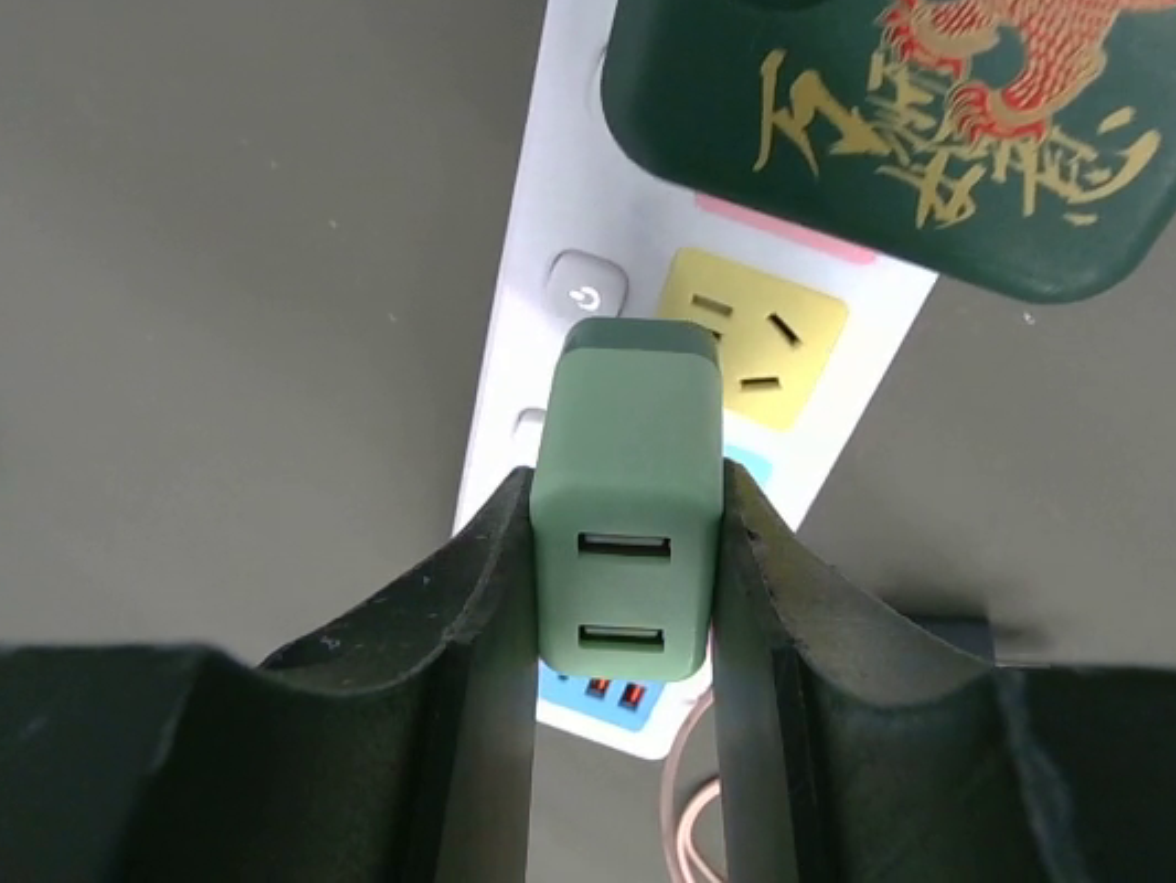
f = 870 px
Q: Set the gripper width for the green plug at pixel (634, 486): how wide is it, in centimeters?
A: 2.6 centimeters
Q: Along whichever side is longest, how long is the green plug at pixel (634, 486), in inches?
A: 2.2 inches
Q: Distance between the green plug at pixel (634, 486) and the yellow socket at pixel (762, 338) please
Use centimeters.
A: 5.8 centimeters
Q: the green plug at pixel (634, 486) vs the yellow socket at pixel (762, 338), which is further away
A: the yellow socket
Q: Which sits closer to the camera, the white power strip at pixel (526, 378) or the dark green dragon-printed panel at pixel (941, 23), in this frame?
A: the dark green dragon-printed panel
